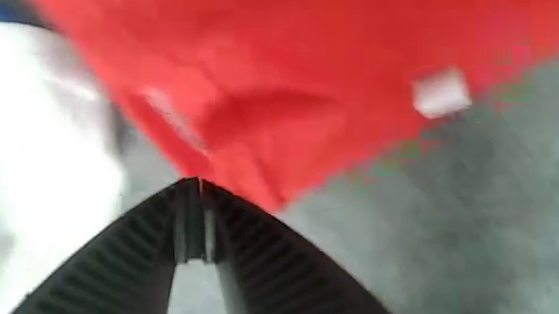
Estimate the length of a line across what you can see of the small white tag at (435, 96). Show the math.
Actual size ≈ 2.1 cm
Edges: (413, 104), (467, 86)
Size in the image = √((467 − 413)² + (104 − 86)²) = 57 px
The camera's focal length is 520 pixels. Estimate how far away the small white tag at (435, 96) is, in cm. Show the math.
Distance = focal length × actual size ÷ size in the image = 520 × 2.1 ÷ 57 = 19.2 cm
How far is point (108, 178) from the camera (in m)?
0.18
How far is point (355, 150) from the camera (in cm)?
19.5
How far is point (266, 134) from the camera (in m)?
0.19
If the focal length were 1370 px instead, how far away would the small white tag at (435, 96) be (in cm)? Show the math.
Distance = focal length × actual size ÷ size in the image = 1370 × 2.1 ÷ 57 = 50.5 cm
